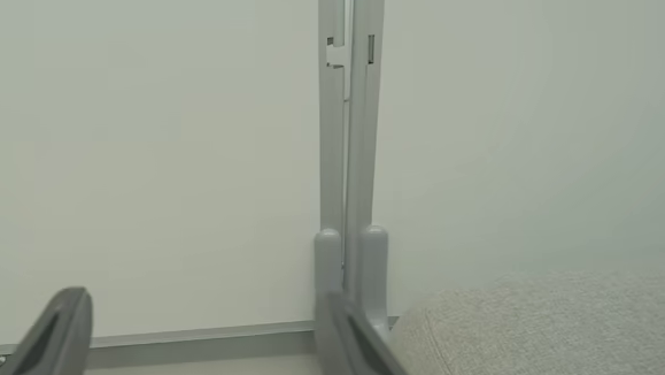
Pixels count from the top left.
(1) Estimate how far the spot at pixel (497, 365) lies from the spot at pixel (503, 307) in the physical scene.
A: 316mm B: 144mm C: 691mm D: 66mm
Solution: D
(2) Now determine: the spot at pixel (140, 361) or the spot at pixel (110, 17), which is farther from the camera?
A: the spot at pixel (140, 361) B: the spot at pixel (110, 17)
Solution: A
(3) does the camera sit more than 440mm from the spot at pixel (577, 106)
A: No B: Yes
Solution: B
